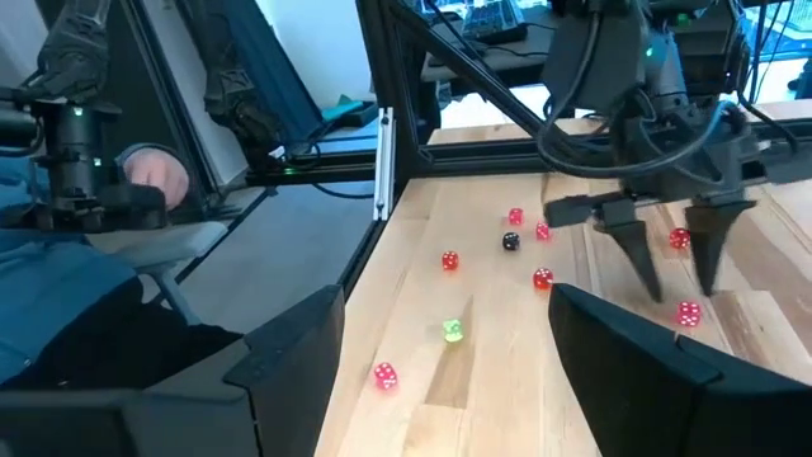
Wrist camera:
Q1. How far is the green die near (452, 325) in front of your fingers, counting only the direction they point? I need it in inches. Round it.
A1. 8

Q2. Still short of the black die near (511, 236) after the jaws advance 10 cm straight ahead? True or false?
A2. true

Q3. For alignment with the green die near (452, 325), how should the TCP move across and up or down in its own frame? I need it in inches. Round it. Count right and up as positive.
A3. 1, -6

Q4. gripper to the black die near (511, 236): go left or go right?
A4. right

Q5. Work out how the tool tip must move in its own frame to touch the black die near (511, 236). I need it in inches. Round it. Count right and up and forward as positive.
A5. 4, -4, 12

